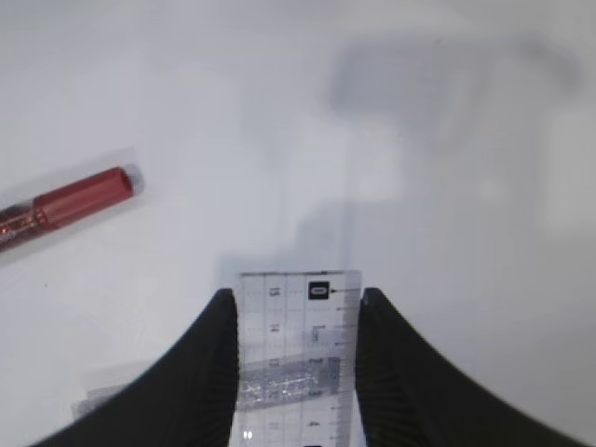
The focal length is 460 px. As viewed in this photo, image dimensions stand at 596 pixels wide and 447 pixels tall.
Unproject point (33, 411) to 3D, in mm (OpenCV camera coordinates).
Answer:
(-104, 80, 180)

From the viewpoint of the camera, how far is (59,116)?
0.588 ft

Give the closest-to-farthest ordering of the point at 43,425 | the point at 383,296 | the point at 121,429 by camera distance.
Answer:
the point at 121,429 < the point at 383,296 < the point at 43,425

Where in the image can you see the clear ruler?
(298, 354)

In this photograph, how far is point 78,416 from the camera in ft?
0.59

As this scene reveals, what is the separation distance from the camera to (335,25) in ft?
0.60

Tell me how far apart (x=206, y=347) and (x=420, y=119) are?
0.14 meters

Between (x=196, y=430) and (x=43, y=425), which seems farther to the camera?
(x=43, y=425)

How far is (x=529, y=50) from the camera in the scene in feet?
0.62

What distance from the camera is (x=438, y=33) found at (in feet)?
0.61

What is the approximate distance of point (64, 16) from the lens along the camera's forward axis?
178mm

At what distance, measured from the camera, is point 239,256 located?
0.602 feet

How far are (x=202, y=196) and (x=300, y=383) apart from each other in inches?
3.52

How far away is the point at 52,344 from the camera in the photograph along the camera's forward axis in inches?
7.11

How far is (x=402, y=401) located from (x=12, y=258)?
16.6 centimetres

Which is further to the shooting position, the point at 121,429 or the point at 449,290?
the point at 449,290

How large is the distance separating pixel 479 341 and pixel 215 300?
4.98 inches

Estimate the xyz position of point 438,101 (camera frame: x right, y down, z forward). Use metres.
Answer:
(0.056, -0.043, 0.186)
